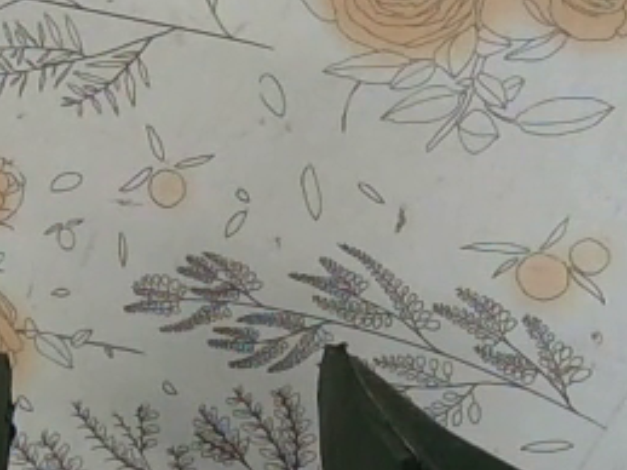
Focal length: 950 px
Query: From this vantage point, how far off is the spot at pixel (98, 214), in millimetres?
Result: 230
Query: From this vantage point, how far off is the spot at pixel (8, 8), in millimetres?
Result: 232
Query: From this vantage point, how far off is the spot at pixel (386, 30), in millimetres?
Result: 227
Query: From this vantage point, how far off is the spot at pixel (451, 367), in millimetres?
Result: 226
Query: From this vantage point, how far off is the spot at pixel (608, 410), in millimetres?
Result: 224
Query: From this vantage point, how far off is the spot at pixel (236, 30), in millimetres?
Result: 229
